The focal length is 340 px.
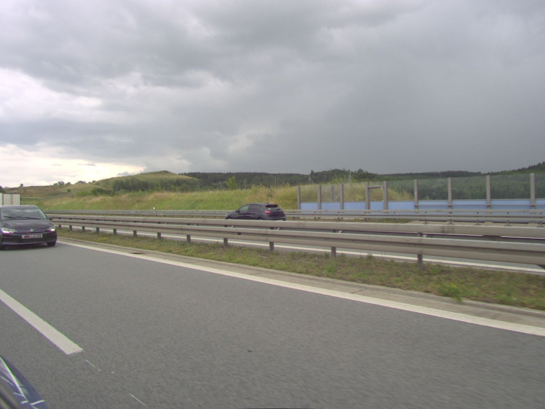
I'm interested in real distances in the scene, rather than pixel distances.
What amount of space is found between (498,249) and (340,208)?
1927 centimetres

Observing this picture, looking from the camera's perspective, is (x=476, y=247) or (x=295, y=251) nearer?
(x=476, y=247)

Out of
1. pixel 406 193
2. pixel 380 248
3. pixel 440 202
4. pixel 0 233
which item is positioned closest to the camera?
pixel 380 248

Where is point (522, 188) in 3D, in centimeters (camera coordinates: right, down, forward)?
(1298, -79, 1738)

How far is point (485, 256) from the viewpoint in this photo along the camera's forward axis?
5.47m

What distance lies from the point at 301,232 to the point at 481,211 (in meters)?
13.3

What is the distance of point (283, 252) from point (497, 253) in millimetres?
5493

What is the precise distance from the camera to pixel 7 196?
57.9m

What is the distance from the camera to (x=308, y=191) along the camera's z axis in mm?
31036

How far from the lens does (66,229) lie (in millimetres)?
23388

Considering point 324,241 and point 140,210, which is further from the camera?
point 140,210

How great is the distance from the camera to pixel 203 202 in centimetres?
4057

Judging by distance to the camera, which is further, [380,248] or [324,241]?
[324,241]

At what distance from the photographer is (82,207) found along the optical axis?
69.5 m

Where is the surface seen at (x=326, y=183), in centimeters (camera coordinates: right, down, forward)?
(490, -183, 3050)

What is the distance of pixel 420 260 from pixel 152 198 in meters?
48.3

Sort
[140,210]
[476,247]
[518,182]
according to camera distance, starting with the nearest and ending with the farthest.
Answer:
[476,247] → [518,182] → [140,210]

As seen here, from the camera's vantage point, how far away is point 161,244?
1249cm

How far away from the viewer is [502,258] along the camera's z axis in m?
5.30

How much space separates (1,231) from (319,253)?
1416 cm

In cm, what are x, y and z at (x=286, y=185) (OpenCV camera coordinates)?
(144, -183, 3325)

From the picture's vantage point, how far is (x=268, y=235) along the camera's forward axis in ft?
29.2

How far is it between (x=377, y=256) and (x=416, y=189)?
46.4 ft
